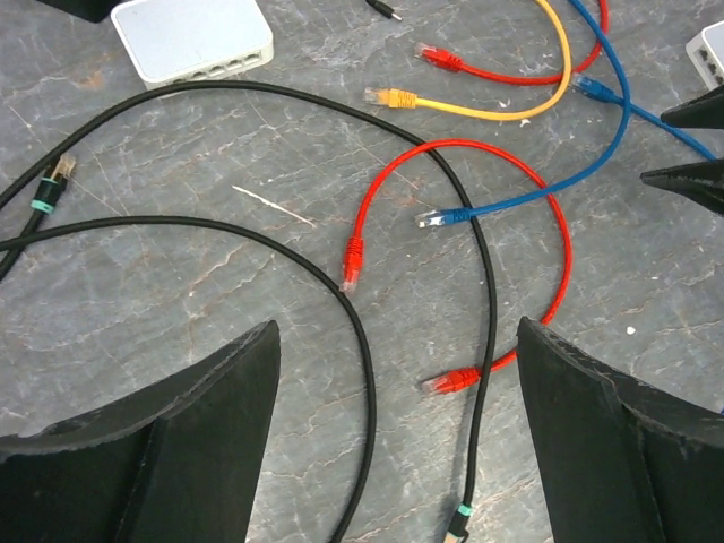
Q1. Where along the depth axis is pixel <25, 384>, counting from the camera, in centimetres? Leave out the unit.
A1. 33.9

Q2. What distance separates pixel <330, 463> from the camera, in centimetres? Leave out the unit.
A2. 34.7

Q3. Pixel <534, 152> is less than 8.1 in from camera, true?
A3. no

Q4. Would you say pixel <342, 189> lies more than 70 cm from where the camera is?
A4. no

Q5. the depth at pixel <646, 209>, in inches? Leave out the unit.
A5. 16.6

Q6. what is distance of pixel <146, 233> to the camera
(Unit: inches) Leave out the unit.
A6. 14.5

